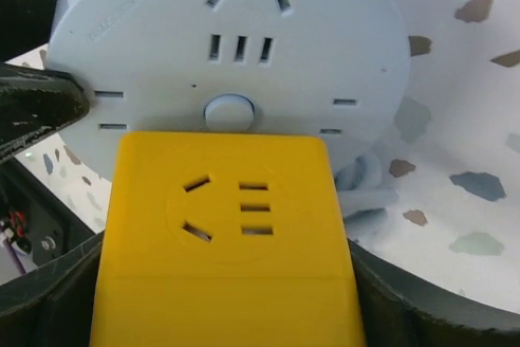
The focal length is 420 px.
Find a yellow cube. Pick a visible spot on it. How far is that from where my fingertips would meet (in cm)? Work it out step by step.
Where the fingertips would meet: pixel (220, 230), depth: about 14.9 cm
Yellow cube: pixel (226, 290), depth: about 9.0 cm
Ahead = object depth - fingertip depth = 9.0 - 14.9 = -5.9 cm
Right of the fingertips: about 0.2 cm
Down from the fingertips: about 0.6 cm
Straight-line distance = sqrt(ahead^2 + right^2 + down^2) = sqrt((-5.9)^2 + 0.2^2 + 0.6^2) = 5.9 cm
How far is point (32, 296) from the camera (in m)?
0.08
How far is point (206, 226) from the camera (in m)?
0.10
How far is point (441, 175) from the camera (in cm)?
17.1
